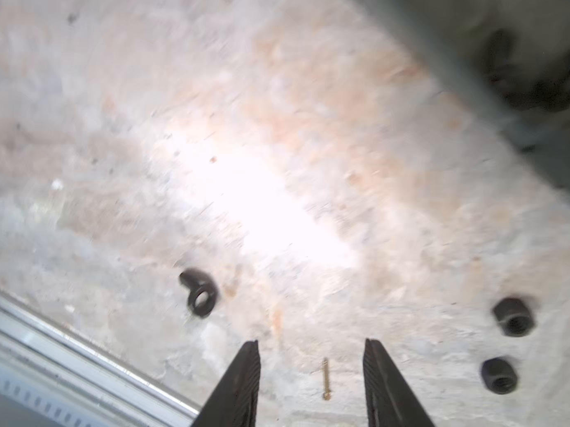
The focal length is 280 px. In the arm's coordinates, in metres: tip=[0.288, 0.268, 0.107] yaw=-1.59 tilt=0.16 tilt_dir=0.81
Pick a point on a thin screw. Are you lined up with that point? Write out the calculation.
Thin screw: pixel (325, 367)
Spot straight below the gripper: (324, 228)
Offset right in the image ≈ 0.003 m
Offset up in the image ≈ -0.121 m
Image right, in the arm's axes = (cos(yaw), sin(yaw)) = (cos(-1.59), sin(-1.59)) = (-0.019, -1.000)
Image up, in the arm's axes = (-sin(yaw), cos(yaw)) = (1.000, -0.019)
Move = offset right × image right + offset up × image up = 0.003 × (-0.019, -1.000) + (-0.121) × (1.000, -0.019) = (-0.121, -0.001) m
New position = tip + move = (0.288, 0.268) + (-0.121, -0.001) = (0.167, 0.267) m
Distance to move = √((-0.121)² + (-0.001)²) = 0.121 m
Lined up (within 0.02 m)? 0.121 ≥ 0.02, so no
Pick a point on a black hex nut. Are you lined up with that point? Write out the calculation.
Black hex nut: pixel (512, 312)
Spot straight below the gripper: (324, 228)
Offset right in the image ≈ 0.121 m
Offset up in the image ≈ -0.043 m
Image right, in the arm's axes = (cos(yaw), sin(yaw)) = (cos(-1.59), sin(-1.59)) = (-0.019, -1.000)
Image up, in the arm's axes = (-sin(yaw), cos(yaw)) = (1.000, -0.019)
Move = offset right × image right + offset up × image up = 0.121 × (-0.019, -1.000) + (-0.043) × (1.000, -0.019) = (-0.045, -0.120) m
New position = tip + move = (0.288, 0.268) + (-0.045, -0.120) = (0.243, 0.148) m
Distance to move = √((-0.045)² + (-0.120)²) = 0.128 m
Lined up (within 0.02 m)? 0.128 ≥ 0.02, so no
